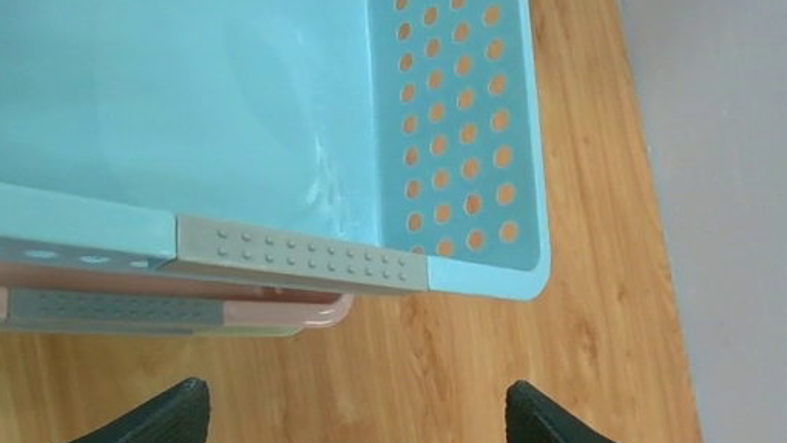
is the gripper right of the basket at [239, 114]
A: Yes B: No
A
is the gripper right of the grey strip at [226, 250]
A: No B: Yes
B
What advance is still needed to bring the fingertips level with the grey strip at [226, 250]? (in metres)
0.027 m
